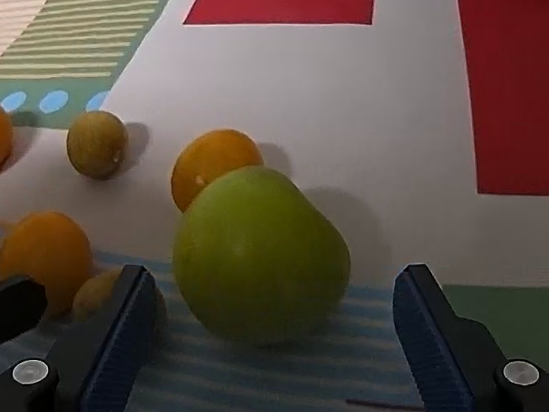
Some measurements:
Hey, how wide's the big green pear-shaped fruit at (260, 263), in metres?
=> About 0.047 m.
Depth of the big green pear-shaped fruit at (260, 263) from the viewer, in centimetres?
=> Roughly 11.8 cm.
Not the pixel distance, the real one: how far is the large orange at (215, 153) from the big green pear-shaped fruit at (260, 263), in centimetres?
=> They're about 5.6 cm apart.
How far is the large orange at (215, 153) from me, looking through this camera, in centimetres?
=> 16.6 cm, roughly.
